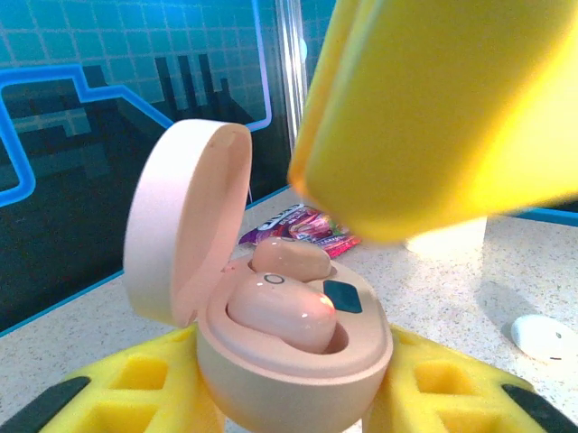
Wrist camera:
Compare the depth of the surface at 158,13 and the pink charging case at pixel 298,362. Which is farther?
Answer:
Seen from the camera, of the surface at 158,13 and the pink charging case at pixel 298,362 the further one is the surface at 158,13.
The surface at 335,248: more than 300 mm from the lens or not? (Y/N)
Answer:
Y
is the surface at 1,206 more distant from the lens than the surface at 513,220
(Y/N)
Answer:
N
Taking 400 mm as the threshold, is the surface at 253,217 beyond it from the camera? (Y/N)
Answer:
Y
